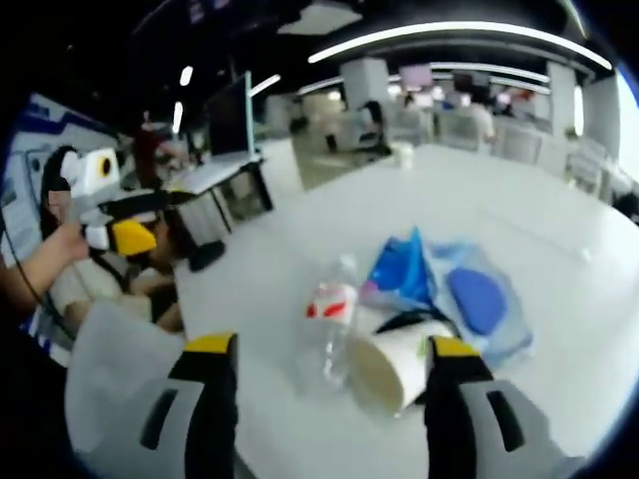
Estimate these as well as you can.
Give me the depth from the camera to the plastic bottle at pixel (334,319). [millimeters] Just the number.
200

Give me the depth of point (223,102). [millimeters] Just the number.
516

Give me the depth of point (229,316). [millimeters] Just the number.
294

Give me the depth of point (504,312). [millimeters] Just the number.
178

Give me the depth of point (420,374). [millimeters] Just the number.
129

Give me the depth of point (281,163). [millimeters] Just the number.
1878

